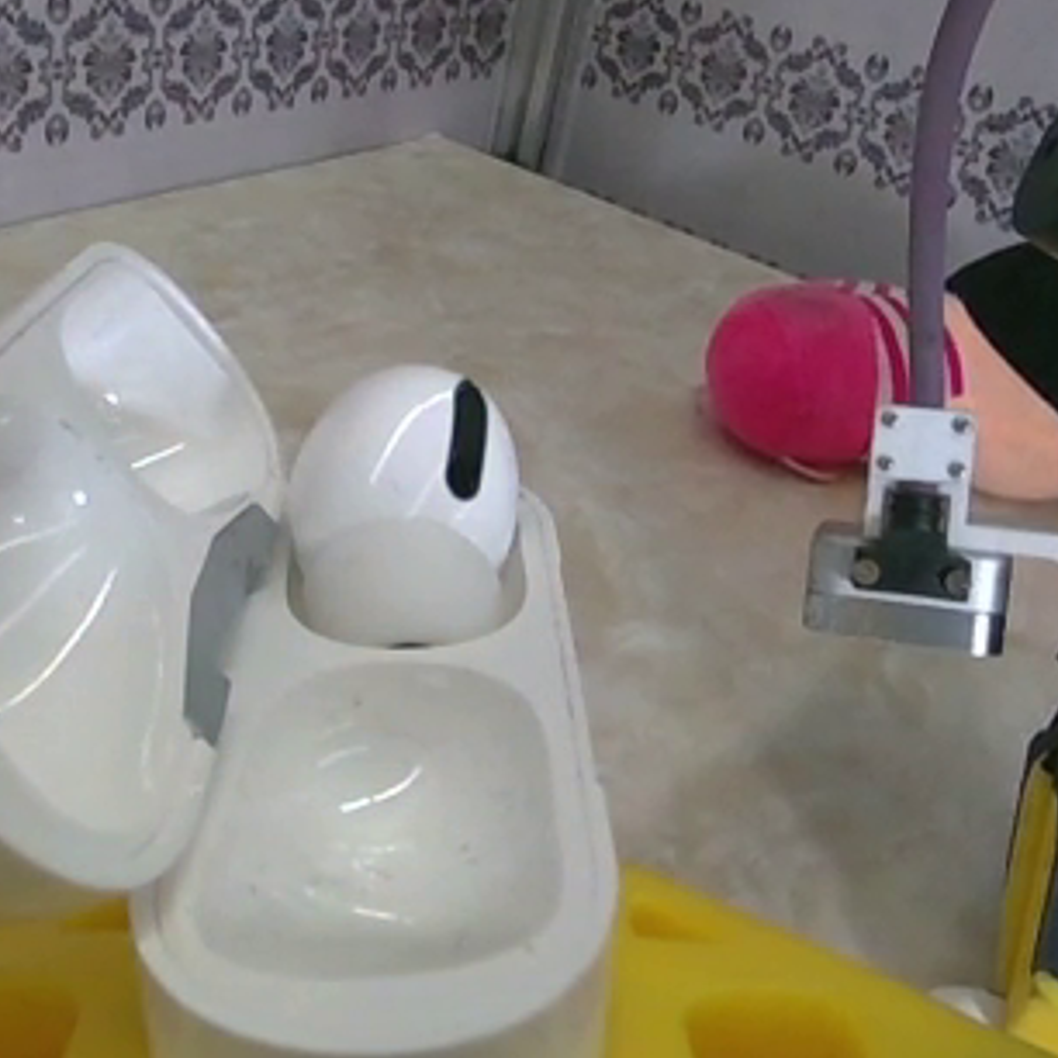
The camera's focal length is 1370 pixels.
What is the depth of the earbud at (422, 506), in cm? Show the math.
Real size ≈ 1.5 cm
Edge pixels: (288, 506), (516, 506)
Size in pixels = 516 - 288 = 228 px
Distance = focal length * real size / size in pixels = 1370 * 1.5 / 228 = 9.0 cm
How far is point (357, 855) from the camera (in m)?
0.06
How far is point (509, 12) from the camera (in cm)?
86.2
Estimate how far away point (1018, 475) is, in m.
0.51
